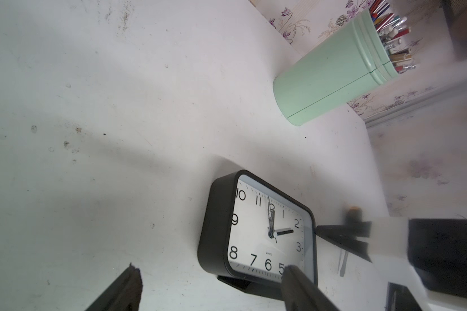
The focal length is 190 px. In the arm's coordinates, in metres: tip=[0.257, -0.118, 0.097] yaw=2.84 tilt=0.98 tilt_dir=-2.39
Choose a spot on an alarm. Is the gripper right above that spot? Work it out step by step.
Alarm: at (257, 237)
Where the gripper would land: (150, 259)
Error right in the picture ≈ 0.102 m
Error up in the picture ≈ 0.017 m
Picture right, in the arm's axes = (cos(yaw), sin(yaw)) = (cos(2.84), sin(2.84)) = (-0.955, 0.297)
Picture up, in the arm's axes = (-sin(yaw), cos(yaw)) = (-0.297, -0.955)
Move = error right · picture right + error up · picture up = 0.102 · (-0.955, 0.297) + 0.017 · (-0.297, -0.955) = (-0.102, 0.014) m
New position = tip + move = (0.257, -0.118) + (-0.102, 0.014) = (0.155, -0.104) m
Length of the move = √((-0.102)² + 0.014²) = 0.103 m
Lined up (within 0.02 m)? 0.103 ≥ 0.02, so no
